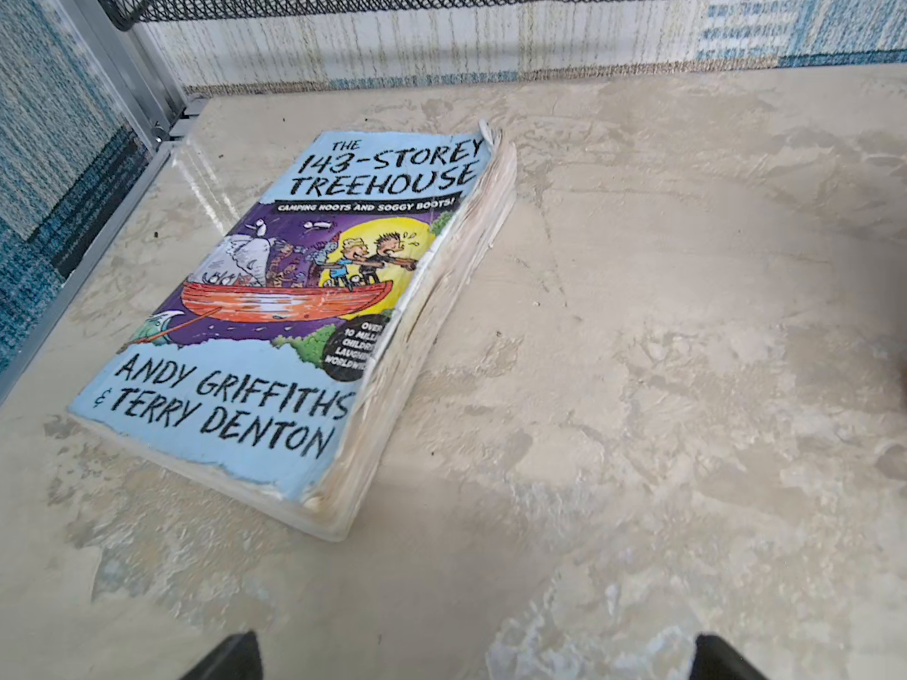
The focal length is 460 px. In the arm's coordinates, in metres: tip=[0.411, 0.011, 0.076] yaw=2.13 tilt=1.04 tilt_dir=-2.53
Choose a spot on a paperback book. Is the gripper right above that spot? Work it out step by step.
Paperback book: pixel (306, 313)
Where the gripper would land: (486, 640)
Error right in the picture ≈ -0.072 m
Error up in the picture ≈ 0.111 m
Picture right, in the arm's axes = (cos(yaw), sin(yaw)) = (cos(2.13), sin(2.13)) = (-0.531, 0.848)
Picture up, in the arm's axes = (-sin(yaw), cos(yaw)) = (-0.848, -0.531)
Move = error right × picture right + error up × picture up = -0.072 × (-0.531, 0.848) + 0.111 × (-0.848, -0.531) = (-0.056, -0.120) m
New position = tip + move = (0.411, 0.011) + (-0.056, -0.120) = (0.355, -0.109) m
Distance to move = √((-0.056)² + (-0.120)²) = 0.132 m
Lined up (within 0.02 m)? 0.132 ≥ 0.02, so no
